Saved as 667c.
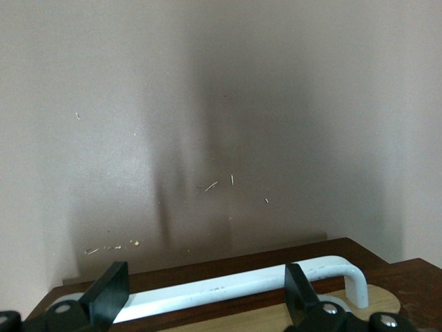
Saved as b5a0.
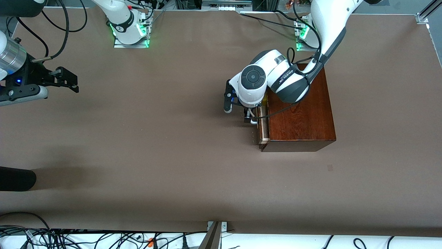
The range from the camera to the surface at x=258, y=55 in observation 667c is 28 cm.
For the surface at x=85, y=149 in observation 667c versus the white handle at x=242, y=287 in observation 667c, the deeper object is the surface at x=85, y=149 in observation 667c.
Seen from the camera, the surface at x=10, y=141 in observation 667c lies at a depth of 25 cm.
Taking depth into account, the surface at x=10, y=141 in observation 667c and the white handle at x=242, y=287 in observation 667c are 25 cm apart.
